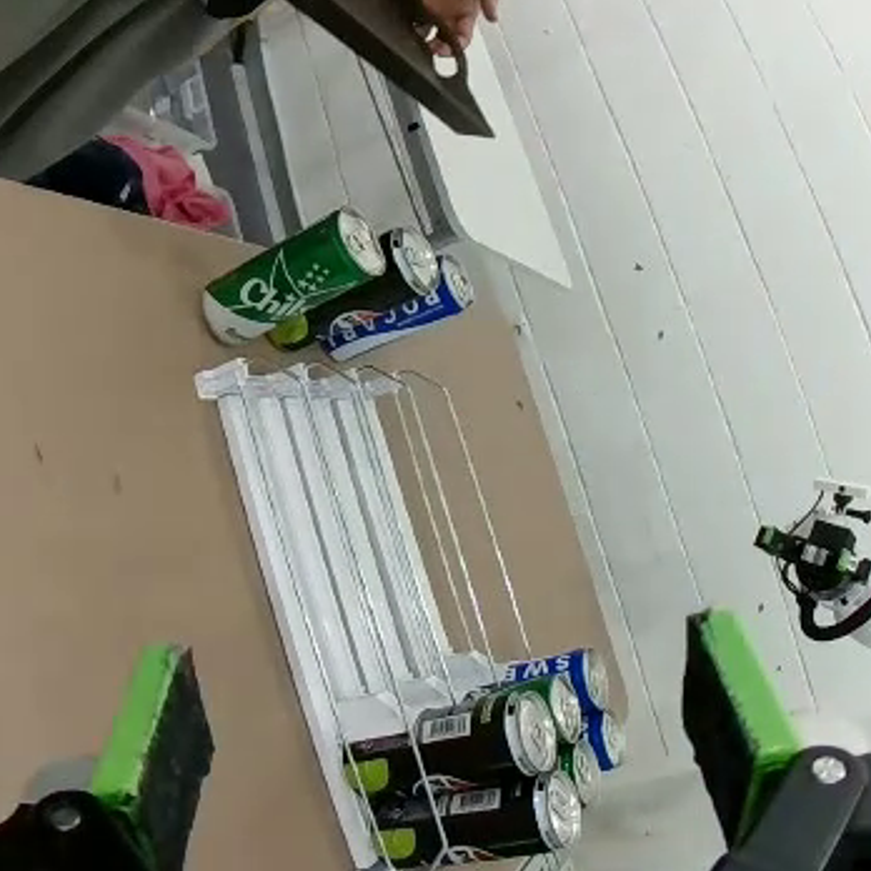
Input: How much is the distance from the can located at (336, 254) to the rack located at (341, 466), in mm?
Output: 202 mm
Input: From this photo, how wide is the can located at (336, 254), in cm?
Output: 4.7 cm
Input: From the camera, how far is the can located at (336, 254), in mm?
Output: 581 mm
